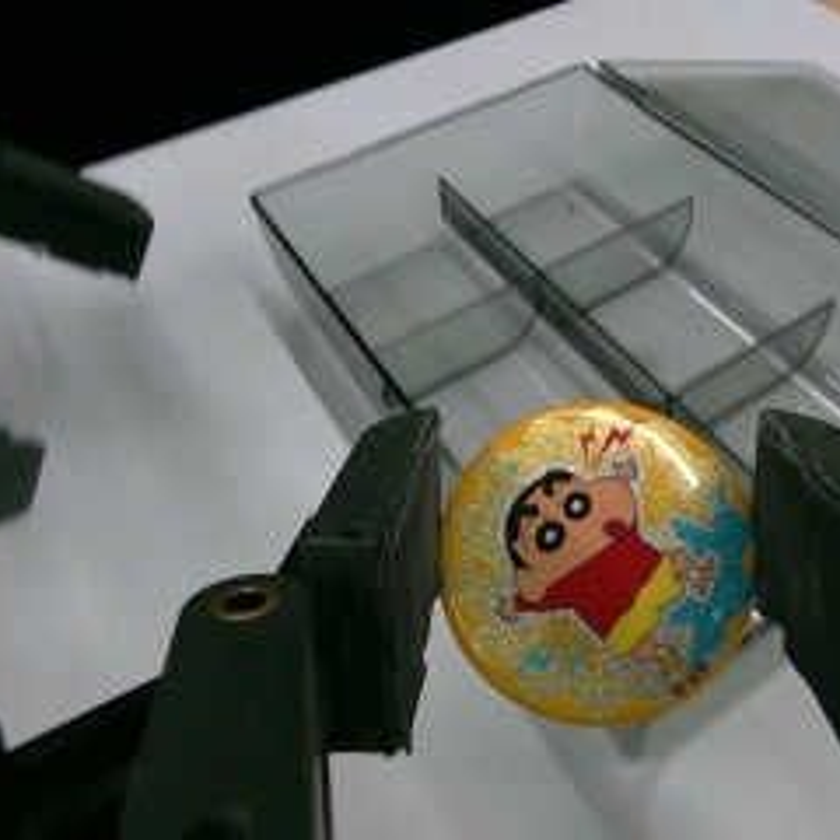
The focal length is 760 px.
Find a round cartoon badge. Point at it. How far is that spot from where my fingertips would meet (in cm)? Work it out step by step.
Where the fingertips would meet: at (591, 463), depth ≈ 11.2 cm
Round cartoon badge: at (596, 547), depth ≈ 8.7 cm
Ahead = object depth − fingertip depth = 8.7 − 11.2 = -2.5 cm
Right of the fingertips ≈ -0.1 cm
Down from the fingertips ≈ 0.8 cm
Straight-line distance = √(ahead² + right² + down²) = √((-2.5)² + (-0.1)² + 0.8²) = 2.6 cm
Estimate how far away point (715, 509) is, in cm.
8.9
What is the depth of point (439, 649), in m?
0.181
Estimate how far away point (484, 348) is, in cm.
23.5
